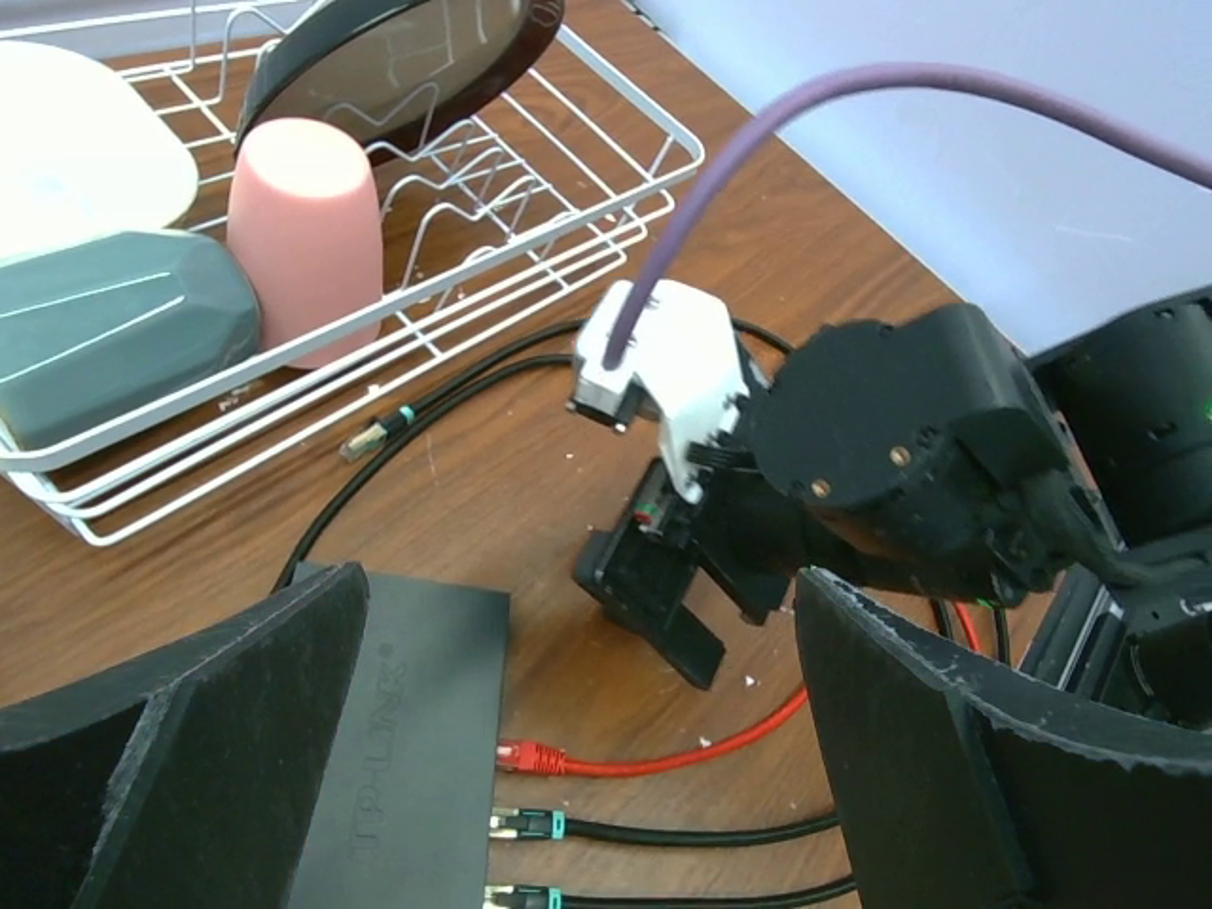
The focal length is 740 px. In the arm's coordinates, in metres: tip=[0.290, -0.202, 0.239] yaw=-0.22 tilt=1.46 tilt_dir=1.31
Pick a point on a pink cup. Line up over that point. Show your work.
Pink cup: pixel (305, 235)
Going straight down, the gripper lands at: (445, 783)
Error right in the picture: about -0.099 m
Error up in the picture: about 0.204 m
Picture right, in the arm's axes = (cos(yaw), sin(yaw)) = (cos(-0.22), sin(-0.22)) = (0.976, -0.218)
Picture up, in the arm's axes = (-sin(yaw), cos(yaw)) = (0.218, 0.976)
Move = error right * picture right + error up * picture up = -0.099 * (0.976, -0.218) + 0.204 * (0.218, 0.976) = (-0.052, 0.221) m
Target = tip + move = (0.290, -0.202) + (-0.052, 0.221) = (0.238, 0.019) m
Length of the move = sqrt((-0.052)^2 + 0.221^2) = 0.227 m
Already lined up (within 0.02 m)? 0.227 >= 0.02, so no
